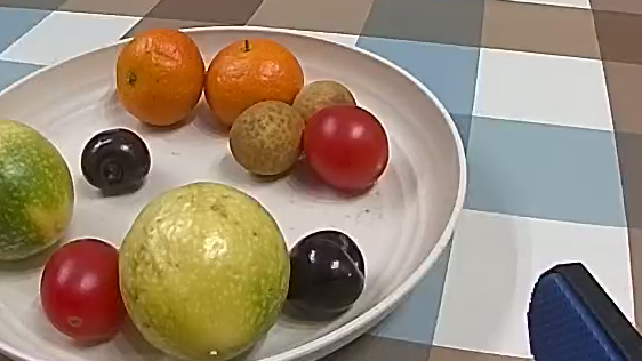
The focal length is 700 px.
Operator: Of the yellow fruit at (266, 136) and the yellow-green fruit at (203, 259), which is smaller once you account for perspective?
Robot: The yellow fruit
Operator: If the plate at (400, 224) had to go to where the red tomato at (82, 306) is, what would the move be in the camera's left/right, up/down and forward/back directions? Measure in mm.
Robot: Left 113 mm, down 17 mm, back 50 mm
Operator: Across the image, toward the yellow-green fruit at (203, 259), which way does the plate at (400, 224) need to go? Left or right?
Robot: Left
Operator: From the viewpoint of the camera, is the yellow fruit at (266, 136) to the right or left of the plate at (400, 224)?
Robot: Left
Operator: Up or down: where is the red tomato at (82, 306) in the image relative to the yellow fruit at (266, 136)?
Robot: Down
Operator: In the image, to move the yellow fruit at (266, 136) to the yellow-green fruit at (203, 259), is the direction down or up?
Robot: Down
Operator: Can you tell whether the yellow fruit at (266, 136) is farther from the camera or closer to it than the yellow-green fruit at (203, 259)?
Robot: Farther
